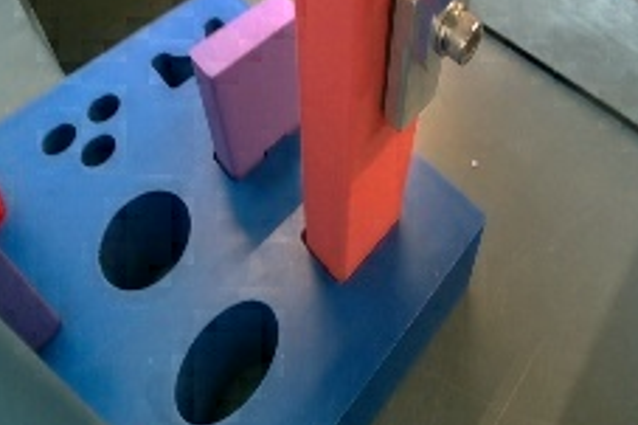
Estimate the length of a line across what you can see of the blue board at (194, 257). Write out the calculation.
Actual span ≈ 23.4 cm
Edges: (26, 109), (372, 415)
Span in pixels = sqrt((372 - 26)^2 + (415 - 109)^2) = 462 px
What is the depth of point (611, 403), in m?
0.209
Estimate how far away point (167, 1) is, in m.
0.391
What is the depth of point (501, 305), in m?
0.236
